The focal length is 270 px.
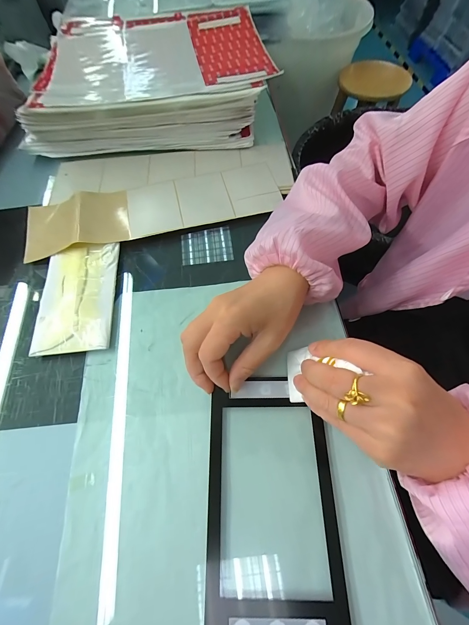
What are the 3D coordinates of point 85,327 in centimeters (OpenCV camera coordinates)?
(-15.8, 1.7, 28.4)

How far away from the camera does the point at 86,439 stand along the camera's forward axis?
245 millimetres

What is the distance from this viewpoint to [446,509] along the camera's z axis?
154 mm

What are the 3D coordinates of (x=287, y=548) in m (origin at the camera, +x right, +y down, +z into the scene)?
(0.041, 0.183, 0.203)

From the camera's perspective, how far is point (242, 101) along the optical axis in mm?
352

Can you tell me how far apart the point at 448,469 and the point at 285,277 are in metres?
0.176

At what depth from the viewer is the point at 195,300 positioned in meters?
0.306

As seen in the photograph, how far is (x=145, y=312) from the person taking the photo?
30.4 centimetres

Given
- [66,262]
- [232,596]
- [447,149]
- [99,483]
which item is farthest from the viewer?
[66,262]

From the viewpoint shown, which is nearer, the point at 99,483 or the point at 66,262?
the point at 99,483

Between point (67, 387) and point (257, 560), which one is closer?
point (257, 560)

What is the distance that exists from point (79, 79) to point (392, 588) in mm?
659

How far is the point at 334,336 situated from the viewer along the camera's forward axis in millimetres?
286

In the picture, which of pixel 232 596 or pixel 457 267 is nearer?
pixel 232 596

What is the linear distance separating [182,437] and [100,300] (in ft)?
0.571

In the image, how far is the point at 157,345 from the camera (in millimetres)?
284

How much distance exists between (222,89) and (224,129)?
0.044 metres

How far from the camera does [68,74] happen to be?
15.13 inches

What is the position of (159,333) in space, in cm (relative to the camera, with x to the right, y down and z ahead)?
(-8.2, 2.4, 29.1)

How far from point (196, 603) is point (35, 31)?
0.979 metres

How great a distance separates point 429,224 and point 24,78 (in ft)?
2.540

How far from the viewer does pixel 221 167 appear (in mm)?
388

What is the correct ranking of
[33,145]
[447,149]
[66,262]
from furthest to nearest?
1. [33,145]
2. [66,262]
3. [447,149]
